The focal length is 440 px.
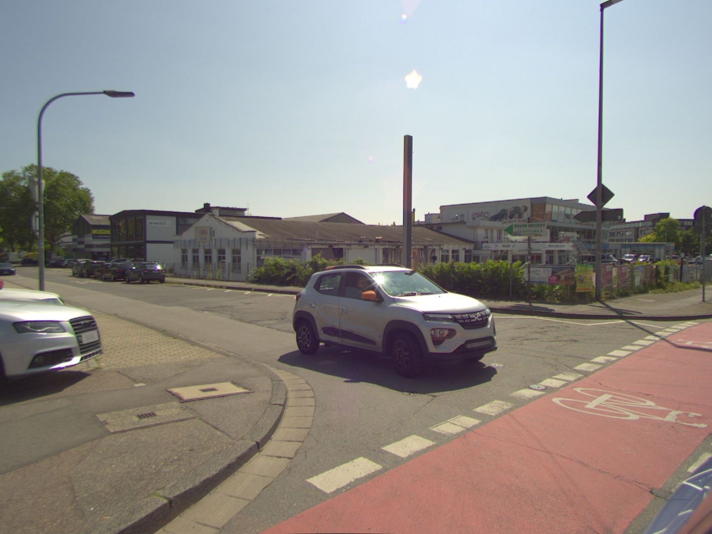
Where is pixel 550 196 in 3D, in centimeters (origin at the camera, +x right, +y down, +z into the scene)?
(2959, -1029, 6850)

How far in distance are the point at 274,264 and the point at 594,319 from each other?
57.1 feet

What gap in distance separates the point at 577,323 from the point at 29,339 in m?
9.57

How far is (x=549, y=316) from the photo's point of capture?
11.2 metres

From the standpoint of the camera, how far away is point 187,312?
1309 centimetres

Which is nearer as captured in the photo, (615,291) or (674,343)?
(674,343)

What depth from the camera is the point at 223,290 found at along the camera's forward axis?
21.3 metres

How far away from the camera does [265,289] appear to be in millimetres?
21527

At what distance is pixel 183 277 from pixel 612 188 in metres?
27.9

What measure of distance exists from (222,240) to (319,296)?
112ft

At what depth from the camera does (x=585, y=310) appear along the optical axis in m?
11.6

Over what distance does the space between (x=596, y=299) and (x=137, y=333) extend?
1262 cm

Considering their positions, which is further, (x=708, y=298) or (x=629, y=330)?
(x=708, y=298)

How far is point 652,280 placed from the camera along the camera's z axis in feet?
61.9

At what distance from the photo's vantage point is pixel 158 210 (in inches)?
2235

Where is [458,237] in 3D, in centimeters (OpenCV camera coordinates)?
(1329, -375, 5814)

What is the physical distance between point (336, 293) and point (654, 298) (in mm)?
12760

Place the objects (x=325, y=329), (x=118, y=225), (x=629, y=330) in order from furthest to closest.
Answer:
(x=118, y=225), (x=629, y=330), (x=325, y=329)

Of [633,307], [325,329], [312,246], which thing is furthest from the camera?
[312,246]

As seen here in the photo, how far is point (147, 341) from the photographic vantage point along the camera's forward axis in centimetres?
810

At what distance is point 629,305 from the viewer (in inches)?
496

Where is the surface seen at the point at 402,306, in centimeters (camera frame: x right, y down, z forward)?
(62, 52, 600)

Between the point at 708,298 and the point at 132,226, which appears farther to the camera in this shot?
the point at 132,226
